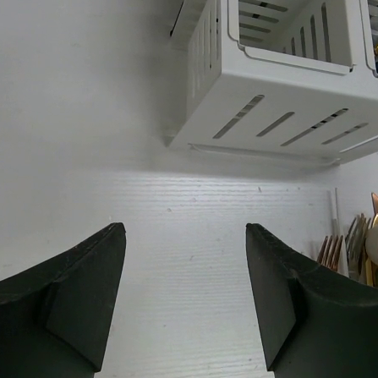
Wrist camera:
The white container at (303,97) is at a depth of 7.7 inches.
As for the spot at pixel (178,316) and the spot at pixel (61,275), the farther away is the spot at pixel (178,316).
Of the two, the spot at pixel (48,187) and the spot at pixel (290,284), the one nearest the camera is the spot at pixel (290,284).
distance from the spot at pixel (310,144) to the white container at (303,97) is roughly 3.6 inches
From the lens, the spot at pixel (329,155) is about 12.4 inches away.
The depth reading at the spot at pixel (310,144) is 11.0 inches.
